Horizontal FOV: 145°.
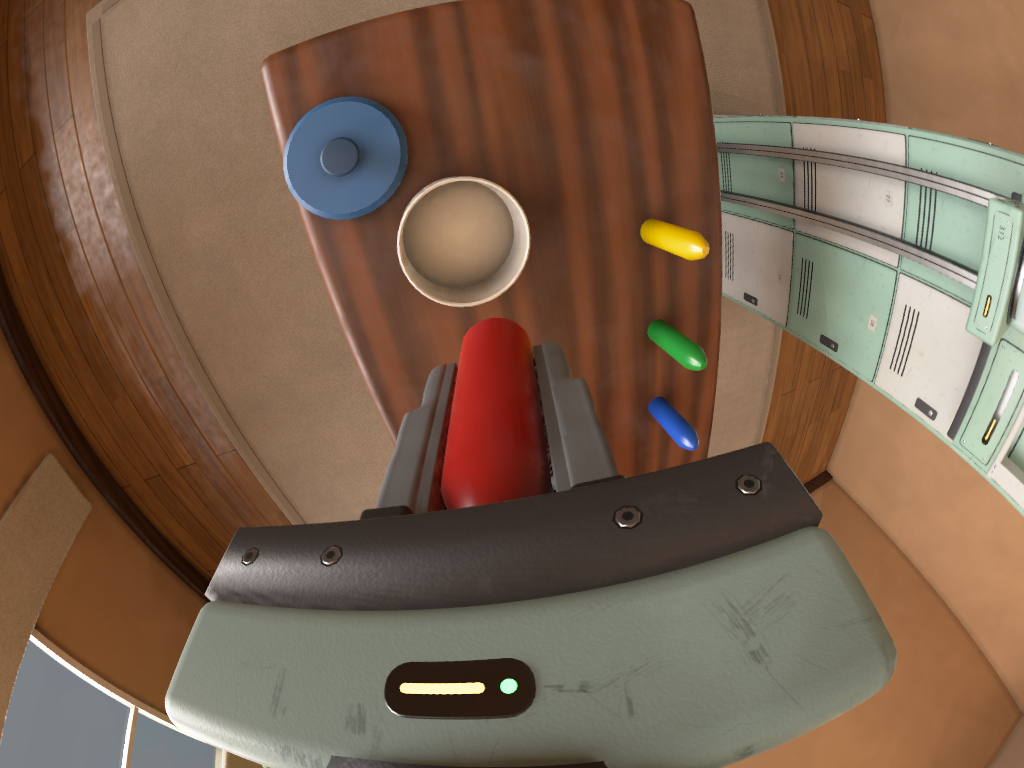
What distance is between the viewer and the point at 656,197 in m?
0.376

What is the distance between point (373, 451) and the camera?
4.449 ft

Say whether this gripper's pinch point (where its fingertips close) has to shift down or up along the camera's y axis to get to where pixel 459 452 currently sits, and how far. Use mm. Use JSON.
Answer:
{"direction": "down", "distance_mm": 19}

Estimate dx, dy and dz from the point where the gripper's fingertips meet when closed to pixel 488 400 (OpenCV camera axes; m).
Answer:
(-0.002, 0.007, -0.047)

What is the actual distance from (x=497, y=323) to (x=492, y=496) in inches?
3.15

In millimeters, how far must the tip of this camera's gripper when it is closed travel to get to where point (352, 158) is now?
248

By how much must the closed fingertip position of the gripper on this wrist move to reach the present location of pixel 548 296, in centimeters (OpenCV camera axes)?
(4.2, -8.7, 25.4)

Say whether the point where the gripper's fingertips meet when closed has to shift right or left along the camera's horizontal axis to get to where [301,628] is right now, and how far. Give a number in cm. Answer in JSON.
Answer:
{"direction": "left", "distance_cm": 2.8}

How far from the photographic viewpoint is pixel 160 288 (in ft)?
2.895

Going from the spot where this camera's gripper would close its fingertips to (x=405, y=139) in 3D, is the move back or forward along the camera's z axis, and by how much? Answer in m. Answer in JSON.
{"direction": "forward", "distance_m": 0.140}

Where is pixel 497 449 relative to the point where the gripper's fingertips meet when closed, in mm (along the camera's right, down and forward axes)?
(1, 18, -63)

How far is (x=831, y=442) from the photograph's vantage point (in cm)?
223.1

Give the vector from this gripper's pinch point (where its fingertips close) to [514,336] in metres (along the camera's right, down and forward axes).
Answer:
(0.005, -0.014, -0.010)

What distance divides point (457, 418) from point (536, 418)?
21mm

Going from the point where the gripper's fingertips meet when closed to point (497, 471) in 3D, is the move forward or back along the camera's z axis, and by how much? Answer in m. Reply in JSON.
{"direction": "back", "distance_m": 0.067}

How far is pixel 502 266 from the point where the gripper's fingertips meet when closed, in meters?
0.248

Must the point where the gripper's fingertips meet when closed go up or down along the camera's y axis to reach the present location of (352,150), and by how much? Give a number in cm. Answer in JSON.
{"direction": "up", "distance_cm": 18.4}

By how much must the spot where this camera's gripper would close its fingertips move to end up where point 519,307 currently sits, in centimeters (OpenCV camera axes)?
(1.2, -7.5, 25.3)

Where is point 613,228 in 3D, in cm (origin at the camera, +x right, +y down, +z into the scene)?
(10.4, -15.9, 38.4)

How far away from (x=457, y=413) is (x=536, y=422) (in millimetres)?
22
